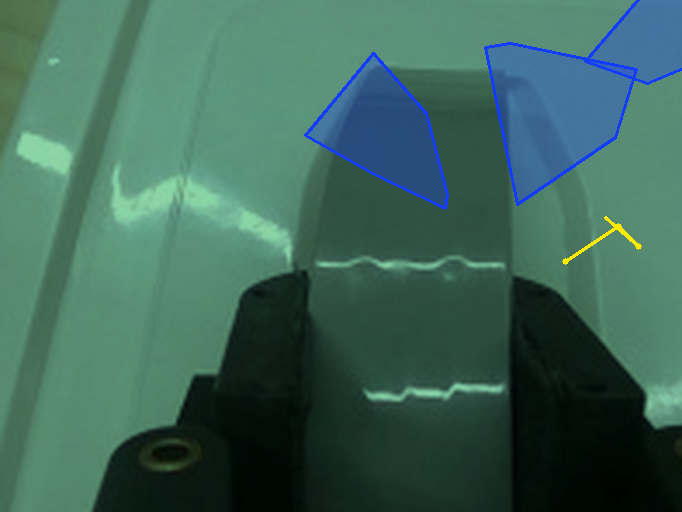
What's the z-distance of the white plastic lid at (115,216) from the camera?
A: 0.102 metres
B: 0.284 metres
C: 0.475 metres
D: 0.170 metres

D

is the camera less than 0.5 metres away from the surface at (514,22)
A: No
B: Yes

B

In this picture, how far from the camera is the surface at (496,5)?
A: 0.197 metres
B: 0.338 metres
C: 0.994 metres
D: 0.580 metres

A

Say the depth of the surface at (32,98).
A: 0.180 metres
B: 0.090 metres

A

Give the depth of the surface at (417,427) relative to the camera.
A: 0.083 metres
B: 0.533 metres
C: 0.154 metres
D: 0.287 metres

A

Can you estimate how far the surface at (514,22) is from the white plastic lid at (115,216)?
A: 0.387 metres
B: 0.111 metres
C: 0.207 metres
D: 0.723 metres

B

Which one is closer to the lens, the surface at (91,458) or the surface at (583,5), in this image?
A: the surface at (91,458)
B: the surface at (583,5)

A

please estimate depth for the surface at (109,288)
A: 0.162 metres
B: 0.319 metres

A

